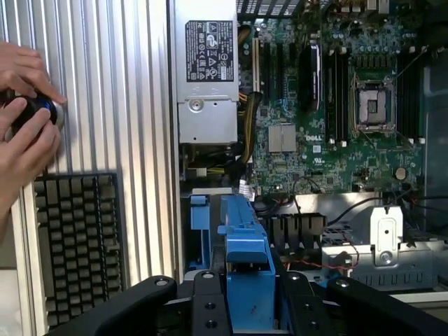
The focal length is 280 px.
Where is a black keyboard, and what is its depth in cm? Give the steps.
Location: (78, 245)
Edges: (41, 252), (120, 246)
Size in pixels = √((120 − 41)² + (252 − 246)²) = 79 px
Real size ≈ 12.0 cm
Distance = focal length × real size / size in pixels = 280 × 12.0 / 79 = 42.5 cm
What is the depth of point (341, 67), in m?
0.442
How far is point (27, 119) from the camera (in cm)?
41.0
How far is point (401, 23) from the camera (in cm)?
45.3
